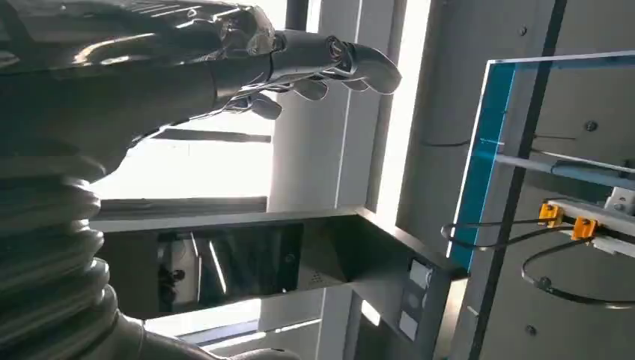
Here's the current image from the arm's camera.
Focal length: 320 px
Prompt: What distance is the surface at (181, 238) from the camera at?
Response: Estimated at 46.0 centimeters.

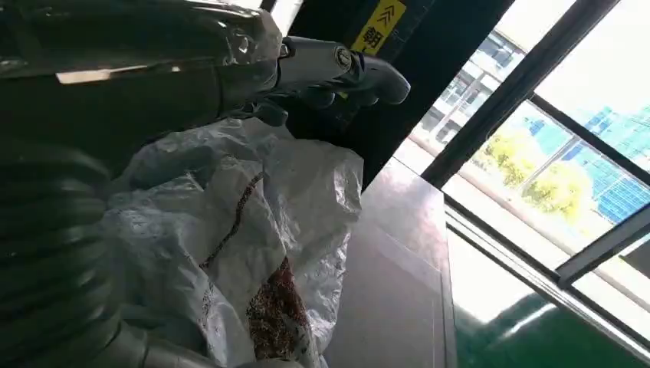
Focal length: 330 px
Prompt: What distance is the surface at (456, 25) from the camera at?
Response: Estimated at 25.2 centimeters.

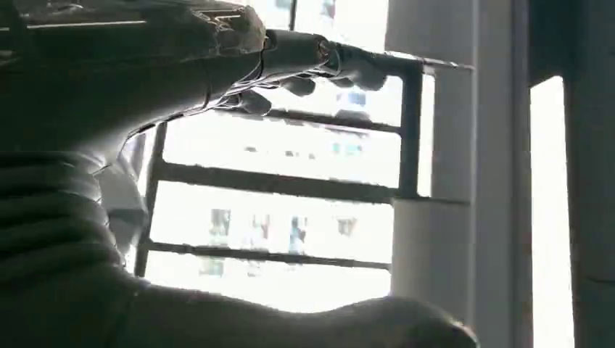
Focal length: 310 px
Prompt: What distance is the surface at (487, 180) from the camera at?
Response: Estimated at 207.1 centimeters.

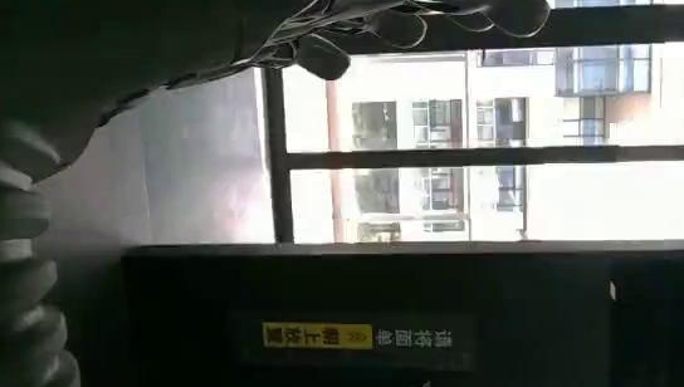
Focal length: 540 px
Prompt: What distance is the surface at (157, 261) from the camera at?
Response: Estimated at 47.9 centimeters.

